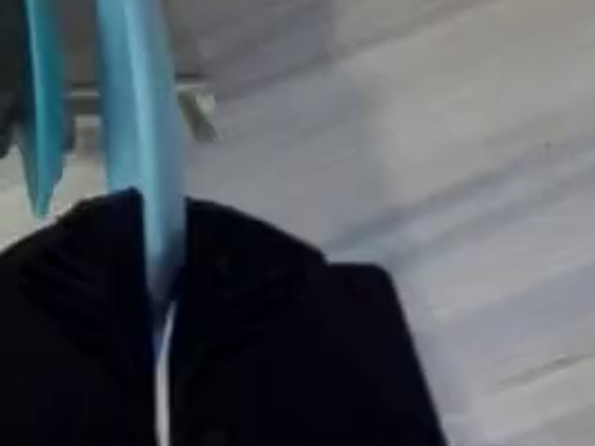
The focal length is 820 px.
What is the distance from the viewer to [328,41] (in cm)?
36.2

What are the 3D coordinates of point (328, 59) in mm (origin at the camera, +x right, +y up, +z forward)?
(13, 73, 365)

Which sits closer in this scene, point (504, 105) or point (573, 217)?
point (504, 105)

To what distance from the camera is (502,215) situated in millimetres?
416

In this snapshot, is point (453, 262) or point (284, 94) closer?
point (284, 94)

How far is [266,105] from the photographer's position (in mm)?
365

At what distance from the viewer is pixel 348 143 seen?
382mm

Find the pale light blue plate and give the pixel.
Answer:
(132,68)

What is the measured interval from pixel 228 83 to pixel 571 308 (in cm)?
21.4

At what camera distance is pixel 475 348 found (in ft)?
1.446

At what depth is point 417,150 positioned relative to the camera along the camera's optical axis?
1.287 ft

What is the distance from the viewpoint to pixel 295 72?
36.3 cm

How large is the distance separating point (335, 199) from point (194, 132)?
3.00 inches

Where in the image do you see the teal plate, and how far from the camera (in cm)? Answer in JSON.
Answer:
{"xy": [38, 45], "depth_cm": 22.9}

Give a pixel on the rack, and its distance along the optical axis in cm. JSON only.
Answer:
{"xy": [54, 112], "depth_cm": 23.8}

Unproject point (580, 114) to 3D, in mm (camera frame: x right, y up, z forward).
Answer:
(130, 52, 407)

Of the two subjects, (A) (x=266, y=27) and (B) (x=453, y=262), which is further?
(B) (x=453, y=262)

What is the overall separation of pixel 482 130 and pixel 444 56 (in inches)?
1.62

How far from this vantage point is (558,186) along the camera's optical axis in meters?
0.418

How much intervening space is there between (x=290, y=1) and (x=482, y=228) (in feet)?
0.484
